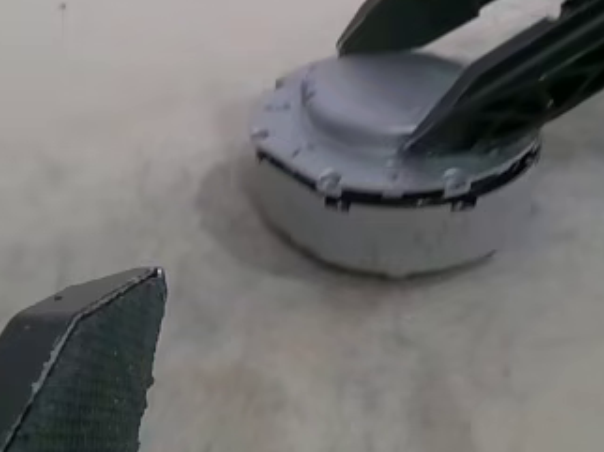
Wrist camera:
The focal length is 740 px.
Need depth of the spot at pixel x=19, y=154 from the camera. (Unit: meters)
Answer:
0.276
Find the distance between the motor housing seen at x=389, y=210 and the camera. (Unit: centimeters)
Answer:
19.8
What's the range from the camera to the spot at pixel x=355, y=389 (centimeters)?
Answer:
18.8
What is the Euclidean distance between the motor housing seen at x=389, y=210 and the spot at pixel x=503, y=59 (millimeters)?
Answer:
49
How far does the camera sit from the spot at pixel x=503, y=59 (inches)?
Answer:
7.3
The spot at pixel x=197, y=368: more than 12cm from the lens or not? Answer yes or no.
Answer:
Yes.
